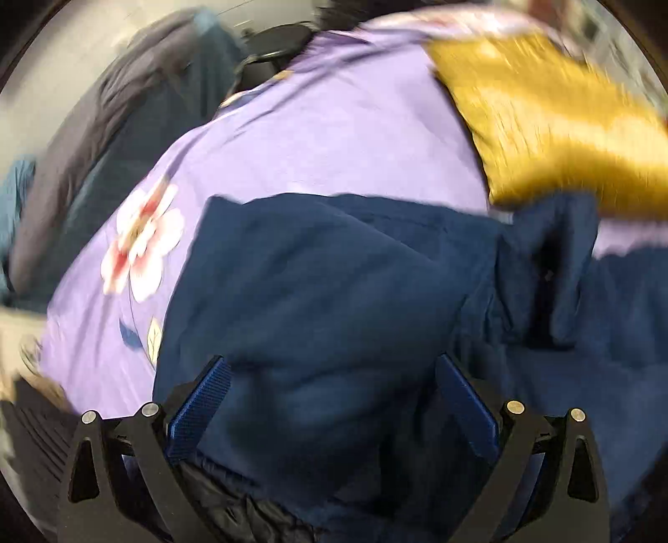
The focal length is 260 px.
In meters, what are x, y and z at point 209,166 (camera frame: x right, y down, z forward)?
(-0.152, -0.138, 0.264)

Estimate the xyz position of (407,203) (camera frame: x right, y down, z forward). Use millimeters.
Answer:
(61, -63, 197)

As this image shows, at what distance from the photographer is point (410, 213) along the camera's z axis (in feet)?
0.643

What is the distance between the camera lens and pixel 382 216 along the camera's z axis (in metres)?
0.199

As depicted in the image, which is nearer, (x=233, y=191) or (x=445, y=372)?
(x=445, y=372)

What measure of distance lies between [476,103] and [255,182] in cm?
29.2

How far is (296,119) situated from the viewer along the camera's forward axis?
26.7 cm

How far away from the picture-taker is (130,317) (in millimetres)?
229

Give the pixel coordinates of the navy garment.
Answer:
(317, 293)

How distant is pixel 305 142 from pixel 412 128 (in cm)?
12.5

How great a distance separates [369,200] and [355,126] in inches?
4.80

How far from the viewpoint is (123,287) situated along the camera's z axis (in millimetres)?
238

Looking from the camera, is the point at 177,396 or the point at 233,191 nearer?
the point at 177,396

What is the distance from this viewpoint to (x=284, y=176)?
25.0cm

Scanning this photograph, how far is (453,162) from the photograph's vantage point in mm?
235

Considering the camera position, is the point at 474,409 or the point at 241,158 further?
the point at 241,158

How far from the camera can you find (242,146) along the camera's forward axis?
0.873 feet

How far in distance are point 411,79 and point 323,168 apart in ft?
0.698
